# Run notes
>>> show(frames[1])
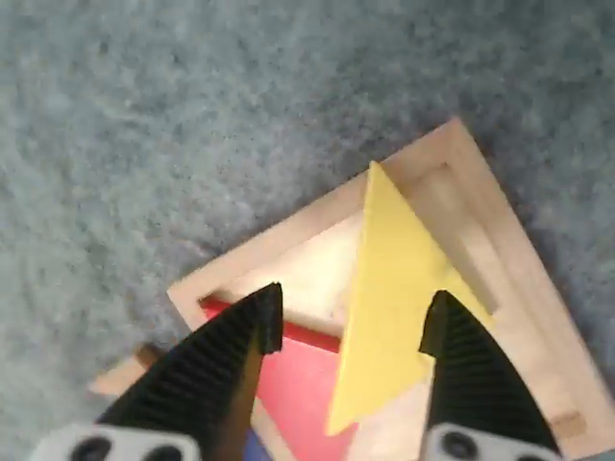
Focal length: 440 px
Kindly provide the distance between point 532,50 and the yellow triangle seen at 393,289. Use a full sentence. From point 532,50 to the yellow triangle seen at 393,289 it is 8.6 centimetres.
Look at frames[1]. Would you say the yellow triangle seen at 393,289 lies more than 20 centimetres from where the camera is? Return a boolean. false
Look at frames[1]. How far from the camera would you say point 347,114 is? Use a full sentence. The distance between the lens and point 347,114 is 15.1 centimetres.
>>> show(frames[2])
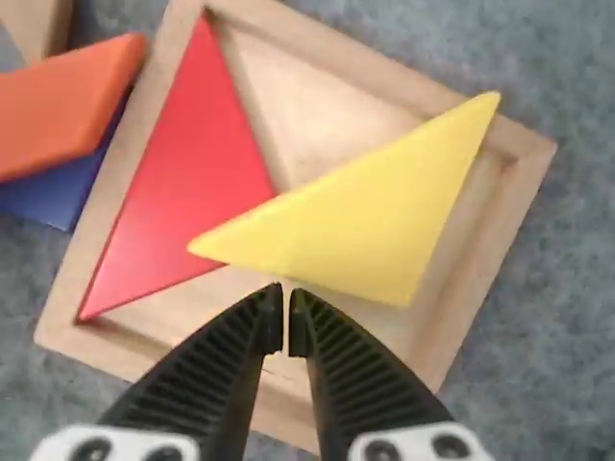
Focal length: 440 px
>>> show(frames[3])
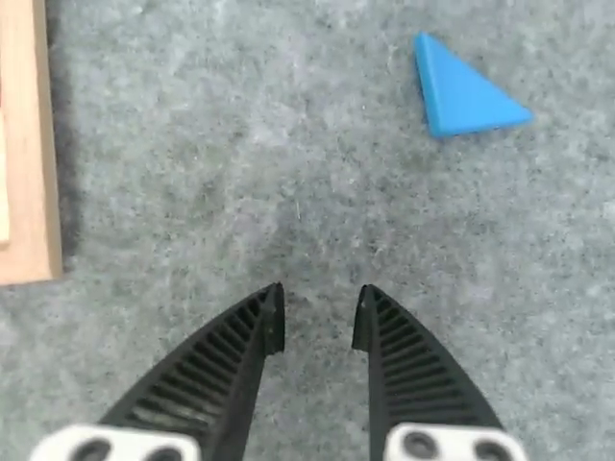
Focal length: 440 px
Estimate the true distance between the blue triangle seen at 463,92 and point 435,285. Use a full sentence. Measured point to point, the blue triangle seen at 463,92 and point 435,285 are 6.5 centimetres apart.
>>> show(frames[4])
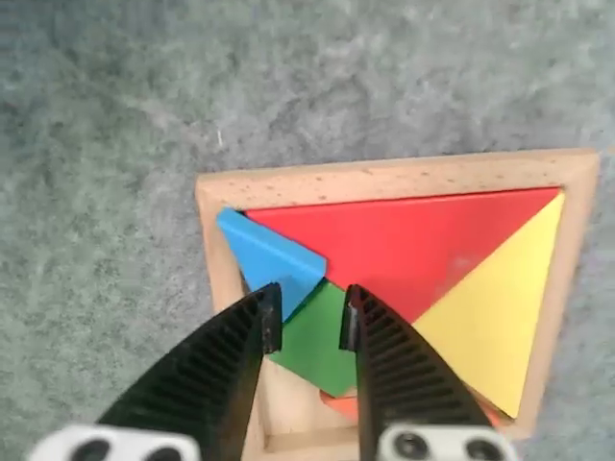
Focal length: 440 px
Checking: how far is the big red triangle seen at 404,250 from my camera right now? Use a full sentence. Along the camera's viewing axis, the big red triangle seen at 404,250 is 14.5 centimetres out.
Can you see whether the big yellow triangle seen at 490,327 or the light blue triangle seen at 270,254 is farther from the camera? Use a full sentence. Looking at the big yellow triangle seen at 490,327 and the light blue triangle seen at 270,254, the one further back is the big yellow triangle.
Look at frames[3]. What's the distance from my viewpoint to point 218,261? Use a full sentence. The camera is separated from point 218,261 by 13.9 centimetres.
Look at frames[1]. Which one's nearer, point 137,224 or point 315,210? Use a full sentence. Out of point 137,224 and point 315,210, closest to the camera is point 315,210.
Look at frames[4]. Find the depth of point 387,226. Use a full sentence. The z-distance from the camera to point 387,226 is 14.1 centimetres.
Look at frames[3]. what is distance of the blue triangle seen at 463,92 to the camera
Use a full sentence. The blue triangle seen at 463,92 sits 14.6 centimetres from the camera.
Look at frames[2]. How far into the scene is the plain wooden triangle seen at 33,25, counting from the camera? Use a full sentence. The distance between the lens and the plain wooden triangle seen at 33,25 is 13.3 centimetres.
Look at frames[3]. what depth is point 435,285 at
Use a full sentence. From where the picture was taken, point 435,285 is about 14.8 centimetres away.
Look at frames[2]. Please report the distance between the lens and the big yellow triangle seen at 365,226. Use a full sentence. Along the camera's viewing axis, the big yellow triangle seen at 365,226 is 14.1 centimetres out.
